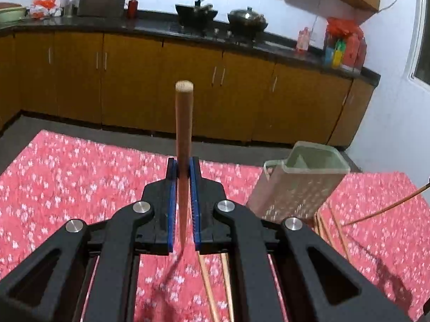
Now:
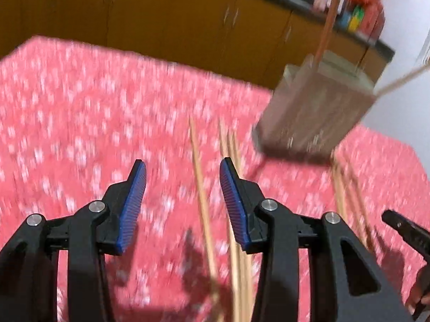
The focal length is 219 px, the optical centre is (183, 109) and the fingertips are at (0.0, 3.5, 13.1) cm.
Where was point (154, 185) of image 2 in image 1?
[168, 267]
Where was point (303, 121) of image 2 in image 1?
[283, 202]
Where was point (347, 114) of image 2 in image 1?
[323, 188]
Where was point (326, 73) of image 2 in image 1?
[296, 171]
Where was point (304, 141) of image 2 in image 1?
[286, 214]
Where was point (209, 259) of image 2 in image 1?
[213, 313]
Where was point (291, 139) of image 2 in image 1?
[274, 215]
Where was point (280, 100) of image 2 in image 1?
[262, 189]
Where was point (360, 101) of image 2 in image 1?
[333, 178]
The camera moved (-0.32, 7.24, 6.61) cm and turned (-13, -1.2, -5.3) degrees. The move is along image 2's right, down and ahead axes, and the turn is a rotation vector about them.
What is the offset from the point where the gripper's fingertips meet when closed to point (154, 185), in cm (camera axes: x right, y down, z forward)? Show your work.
Same point in image 1: (168, 267)
Lens distortion: too large to triangulate
Depth ~ 21.0 cm
Right of the camera ~ -2.9 cm
Down from the camera ~ 7.7 cm
From the fingertips = (right, down, depth) - fingertips = (-2.9, 7.7, 21.0) - (0.0, 3.5, 13.1) = (-2.9, 4.2, 7.9) cm
Between the fingers? no
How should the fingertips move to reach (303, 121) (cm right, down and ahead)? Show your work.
Same point in image 1: (283, 202)
Lens distortion: too large to triangulate
Depth ~ 23.7 cm
Right of the camera ~ 14.6 cm
Down from the camera ~ 1.4 cm
From the fingertips = (right, down, depth) - fingertips = (14.6, 1.4, 23.7) - (0.0, 3.5, 13.1) = (14.6, -2.1, 10.6) cm
Between the fingers? no
